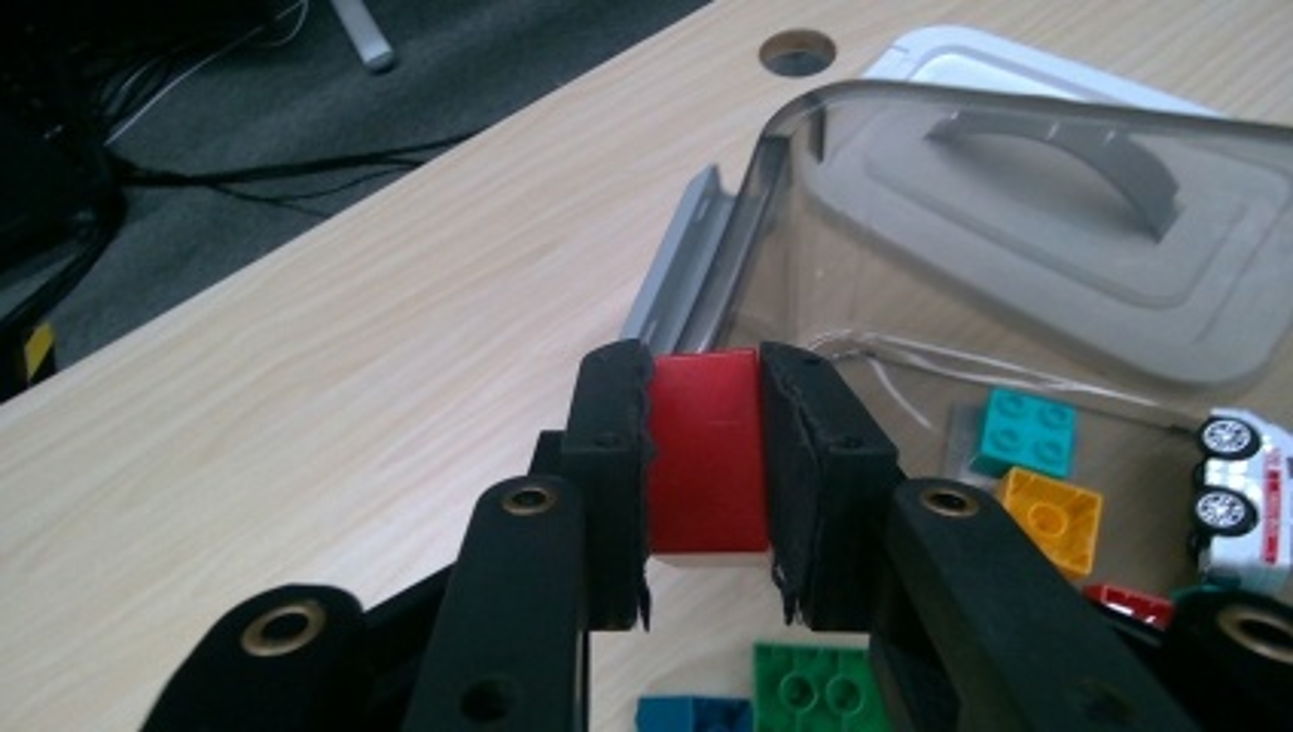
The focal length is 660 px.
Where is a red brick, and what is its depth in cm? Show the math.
Position in the image: (702, 449)
Edge pixels: (700, 354), (710, 552)
Span in the image = √((710 − 700)² + (552 − 354)²) = 198 px
Actual span ≈ 3.2 cm
Distance from the camera = focal length × actual span / span in the image = 660 × 3.2 / 198 = 10.7 cm
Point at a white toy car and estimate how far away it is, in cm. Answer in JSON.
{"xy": [1239, 489], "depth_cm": 22.5}
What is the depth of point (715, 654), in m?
0.265
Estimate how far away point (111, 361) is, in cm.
38.7
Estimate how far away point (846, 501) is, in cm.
7.8
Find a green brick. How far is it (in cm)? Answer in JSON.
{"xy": [815, 687], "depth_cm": 23.4}
